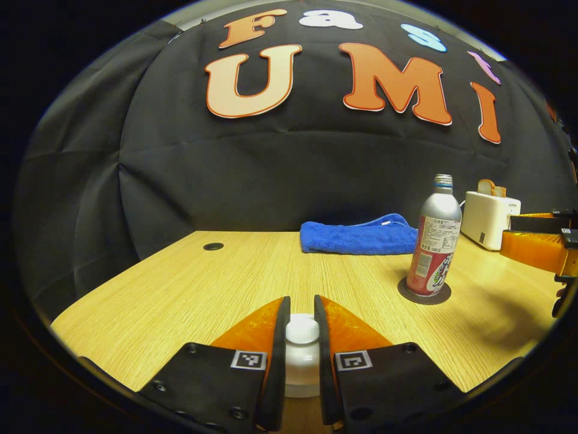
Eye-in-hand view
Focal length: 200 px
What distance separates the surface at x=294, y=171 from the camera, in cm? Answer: Around 53.2 centimeters
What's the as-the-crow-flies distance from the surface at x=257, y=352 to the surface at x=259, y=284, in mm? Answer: Around 258 millimeters
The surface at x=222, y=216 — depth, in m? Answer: Around 0.608 meters
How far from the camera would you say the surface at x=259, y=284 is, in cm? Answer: Around 31.4 centimeters
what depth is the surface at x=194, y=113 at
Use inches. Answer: Around 19.1 inches
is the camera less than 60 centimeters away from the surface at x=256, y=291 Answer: Yes
